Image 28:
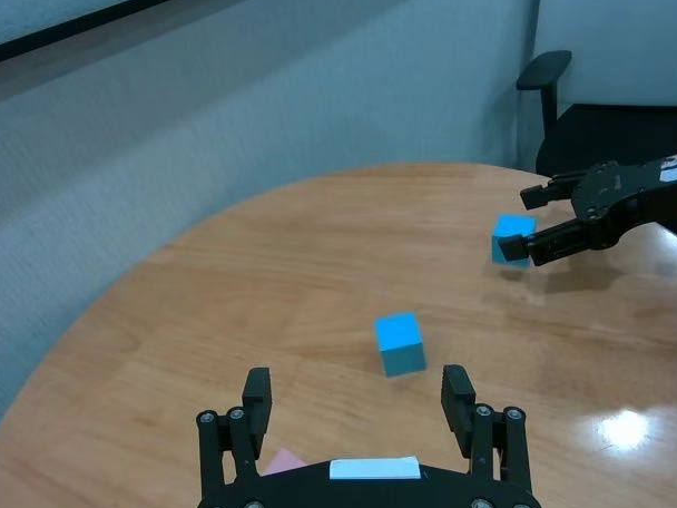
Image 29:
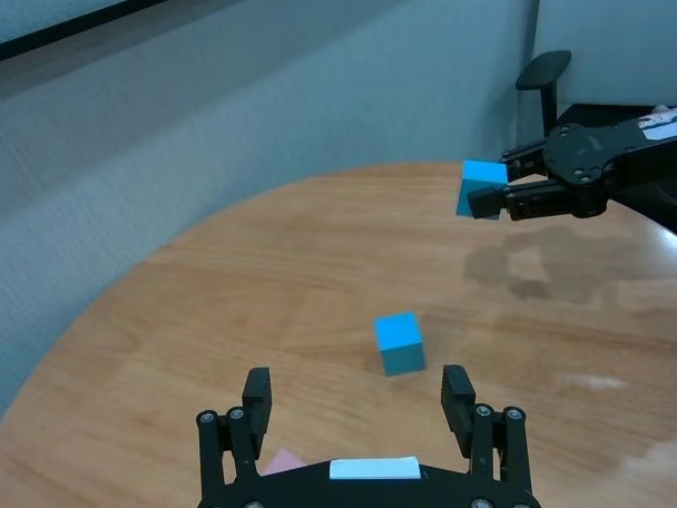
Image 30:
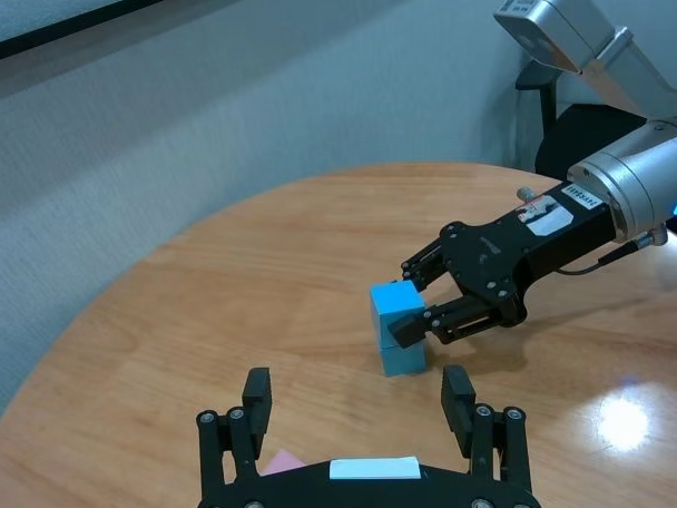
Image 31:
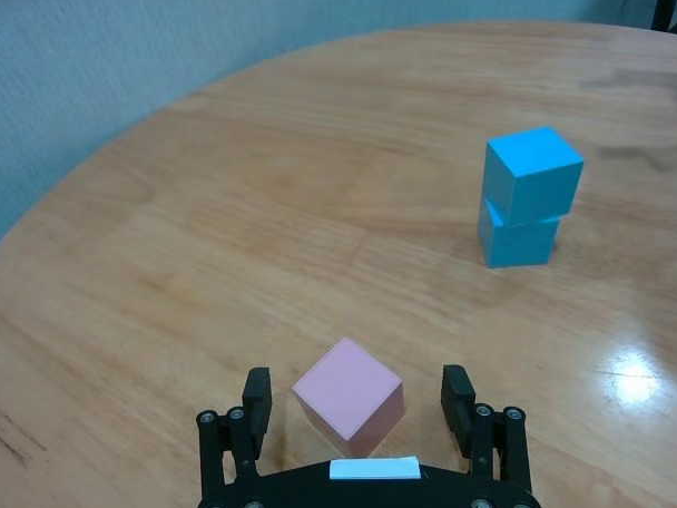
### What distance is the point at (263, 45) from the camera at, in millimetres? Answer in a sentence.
The depth is 470 millimetres.

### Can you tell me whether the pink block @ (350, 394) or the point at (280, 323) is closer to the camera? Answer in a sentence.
It looks like the pink block @ (350, 394) is nearer.

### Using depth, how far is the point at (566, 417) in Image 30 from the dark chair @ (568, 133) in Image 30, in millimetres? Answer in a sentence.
My estimate is 1079 millimetres.

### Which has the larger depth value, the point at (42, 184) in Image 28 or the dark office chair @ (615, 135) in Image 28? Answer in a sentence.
The dark office chair @ (615, 135) in Image 28 is farther.

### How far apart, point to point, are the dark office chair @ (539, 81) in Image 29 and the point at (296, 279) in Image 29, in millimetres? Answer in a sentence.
The distance is about 920 millimetres.

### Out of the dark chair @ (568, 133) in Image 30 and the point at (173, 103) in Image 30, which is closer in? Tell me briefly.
Closer: the point at (173, 103) in Image 30

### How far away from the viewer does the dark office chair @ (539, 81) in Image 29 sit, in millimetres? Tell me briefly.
1050 millimetres.

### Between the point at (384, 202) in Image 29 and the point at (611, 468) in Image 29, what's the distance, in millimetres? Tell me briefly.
About 328 millimetres.

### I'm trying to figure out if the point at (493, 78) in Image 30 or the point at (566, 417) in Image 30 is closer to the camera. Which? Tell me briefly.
the point at (566, 417) in Image 30

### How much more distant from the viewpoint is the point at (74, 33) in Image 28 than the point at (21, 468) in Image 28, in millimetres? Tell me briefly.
Around 65 millimetres, I think.

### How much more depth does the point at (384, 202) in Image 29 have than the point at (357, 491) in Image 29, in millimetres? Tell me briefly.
Looks like 398 millimetres.

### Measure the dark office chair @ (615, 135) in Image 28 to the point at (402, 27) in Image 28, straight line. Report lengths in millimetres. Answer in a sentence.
My estimate is 654 millimetres.

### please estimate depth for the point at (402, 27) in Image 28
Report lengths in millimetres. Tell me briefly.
796 millimetres or so.

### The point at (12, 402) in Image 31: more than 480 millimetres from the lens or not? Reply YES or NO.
NO

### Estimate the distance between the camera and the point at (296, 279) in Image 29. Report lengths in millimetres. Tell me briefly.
Roughly 428 millimetres from the viewpoint.

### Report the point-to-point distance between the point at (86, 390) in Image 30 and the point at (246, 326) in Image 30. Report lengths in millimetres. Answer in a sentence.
The distance is about 149 millimetres.

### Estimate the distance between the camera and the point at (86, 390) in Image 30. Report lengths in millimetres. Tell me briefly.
Depth: 372 millimetres.

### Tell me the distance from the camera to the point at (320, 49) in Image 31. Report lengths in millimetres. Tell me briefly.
About 454 millimetres.

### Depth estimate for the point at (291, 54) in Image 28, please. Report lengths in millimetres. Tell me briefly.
619 millimetres, roughly.

